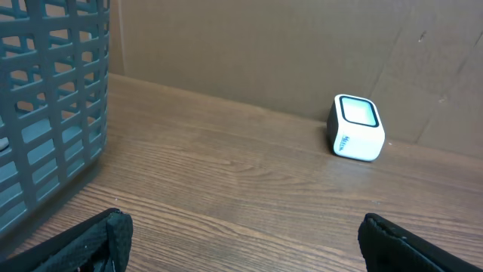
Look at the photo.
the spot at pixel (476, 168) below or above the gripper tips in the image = above
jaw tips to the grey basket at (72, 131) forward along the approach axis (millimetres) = 164
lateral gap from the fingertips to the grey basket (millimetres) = left 180
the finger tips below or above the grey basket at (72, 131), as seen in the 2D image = below
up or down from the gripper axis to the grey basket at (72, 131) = down
